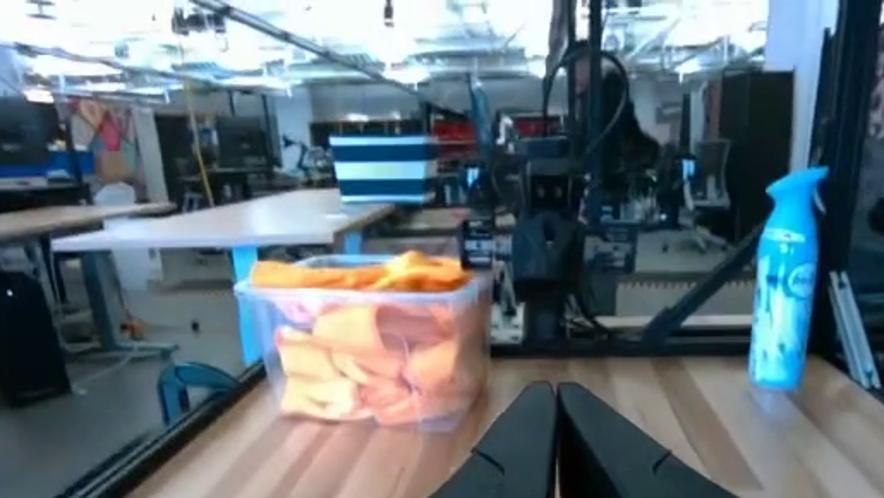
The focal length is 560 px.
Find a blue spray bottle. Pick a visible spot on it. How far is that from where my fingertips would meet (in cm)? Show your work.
Where the fingertips would meet: pixel (559, 411), depth ~ 11.0 cm
Blue spray bottle: pixel (787, 273), depth ~ 59.8 cm
Forward = object depth - fingertip depth = 59.8 - 11.0 = 48.8 cm
Right of the fingertips ~ 29.1 cm
Down from the fingertips ~ -6.2 cm
Distance = sqrt(forward**2 + right**2 + down**2) = sqrt(48.8**2 + 29.1**2 + (-6.2)**2) = 57.2 cm
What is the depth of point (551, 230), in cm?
56.1
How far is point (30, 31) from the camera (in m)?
4.481
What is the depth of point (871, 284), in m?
2.250
